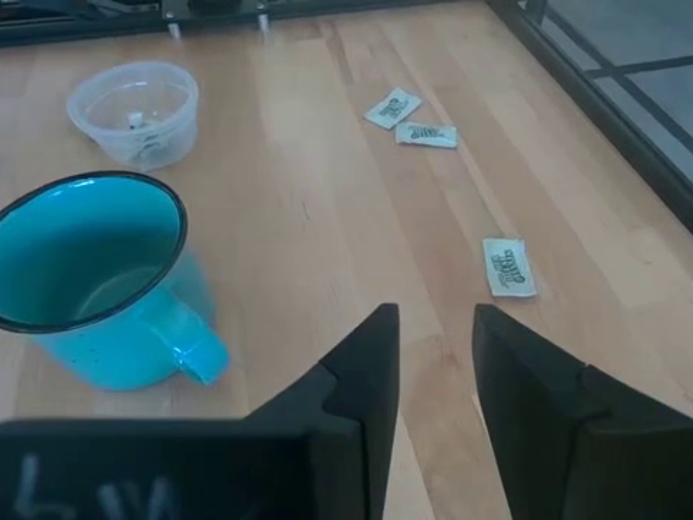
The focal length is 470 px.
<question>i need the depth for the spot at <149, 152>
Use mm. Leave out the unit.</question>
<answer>419</answer>
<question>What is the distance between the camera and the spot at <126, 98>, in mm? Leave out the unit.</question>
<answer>452</answer>
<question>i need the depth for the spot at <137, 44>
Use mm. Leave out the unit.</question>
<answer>580</answer>
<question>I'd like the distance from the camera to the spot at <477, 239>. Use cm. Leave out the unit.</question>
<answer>37.6</answer>
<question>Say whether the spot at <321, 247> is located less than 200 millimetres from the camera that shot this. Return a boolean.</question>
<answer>False</answer>
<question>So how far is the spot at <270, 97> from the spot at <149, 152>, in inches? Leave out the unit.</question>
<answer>5.8</answer>
